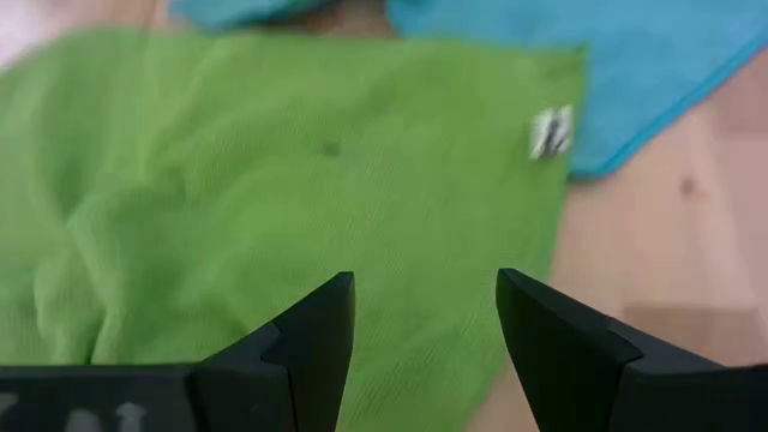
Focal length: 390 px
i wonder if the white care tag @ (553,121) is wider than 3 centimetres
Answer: nope
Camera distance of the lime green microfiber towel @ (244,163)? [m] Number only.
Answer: 0.185
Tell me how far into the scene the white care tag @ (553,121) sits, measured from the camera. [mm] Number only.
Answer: 169
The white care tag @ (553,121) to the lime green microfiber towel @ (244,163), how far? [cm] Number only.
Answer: 14.3
